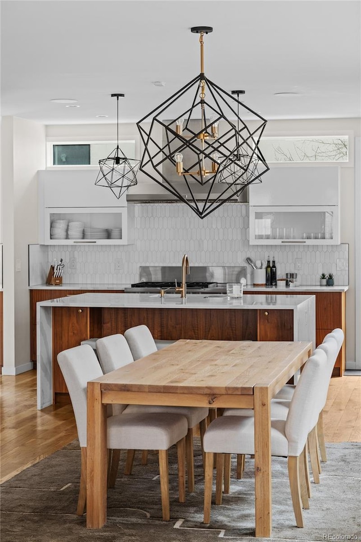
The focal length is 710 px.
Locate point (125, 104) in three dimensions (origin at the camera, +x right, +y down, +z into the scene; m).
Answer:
(-0.55, -1.67, 7.10)

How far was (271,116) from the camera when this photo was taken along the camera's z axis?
25.7ft

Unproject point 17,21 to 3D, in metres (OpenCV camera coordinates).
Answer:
(-0.99, -1.52, 4.32)

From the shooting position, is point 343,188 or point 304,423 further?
point 343,188

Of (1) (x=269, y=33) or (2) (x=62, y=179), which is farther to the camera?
(2) (x=62, y=179)

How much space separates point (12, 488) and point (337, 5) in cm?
329

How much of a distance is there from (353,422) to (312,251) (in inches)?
113

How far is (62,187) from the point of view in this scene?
8.21m

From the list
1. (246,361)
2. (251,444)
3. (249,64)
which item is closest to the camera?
(251,444)

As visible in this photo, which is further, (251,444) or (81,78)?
(81,78)

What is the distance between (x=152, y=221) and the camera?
8398 millimetres

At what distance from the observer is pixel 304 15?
4.21 metres

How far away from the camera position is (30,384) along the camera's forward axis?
7164mm

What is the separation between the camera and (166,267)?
8375mm

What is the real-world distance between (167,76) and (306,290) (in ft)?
9.21

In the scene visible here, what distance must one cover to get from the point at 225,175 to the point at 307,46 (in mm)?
2915

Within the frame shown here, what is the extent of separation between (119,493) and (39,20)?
9.29 ft

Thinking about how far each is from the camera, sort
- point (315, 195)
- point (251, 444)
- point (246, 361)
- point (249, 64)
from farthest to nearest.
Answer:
point (315, 195) → point (249, 64) → point (246, 361) → point (251, 444)

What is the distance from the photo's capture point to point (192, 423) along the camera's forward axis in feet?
13.0

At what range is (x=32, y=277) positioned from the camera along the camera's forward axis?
8.13 m

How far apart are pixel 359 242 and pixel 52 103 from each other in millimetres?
3632

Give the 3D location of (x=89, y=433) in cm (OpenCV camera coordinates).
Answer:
(-44, 78, 339)

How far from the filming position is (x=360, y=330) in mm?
7883
